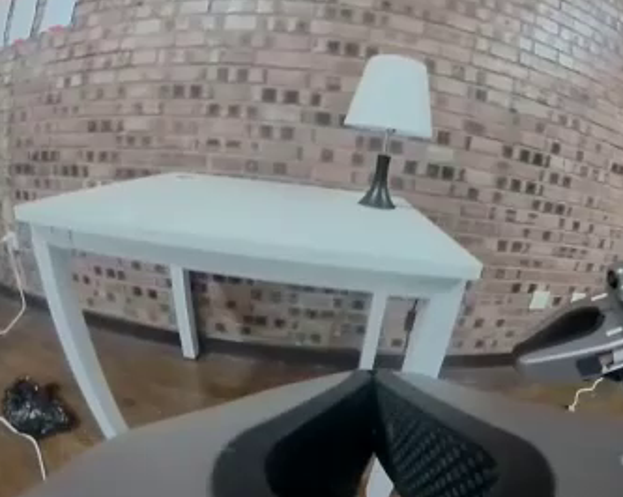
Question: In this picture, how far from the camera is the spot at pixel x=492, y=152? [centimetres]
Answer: about 84.1 centimetres

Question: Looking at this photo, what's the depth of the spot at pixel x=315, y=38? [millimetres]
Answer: about 788 millimetres

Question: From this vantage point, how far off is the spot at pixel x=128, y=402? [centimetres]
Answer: about 90.0 centimetres

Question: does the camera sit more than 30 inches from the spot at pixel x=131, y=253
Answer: no

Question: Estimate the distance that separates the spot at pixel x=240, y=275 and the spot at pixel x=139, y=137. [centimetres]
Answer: about 87.1 centimetres

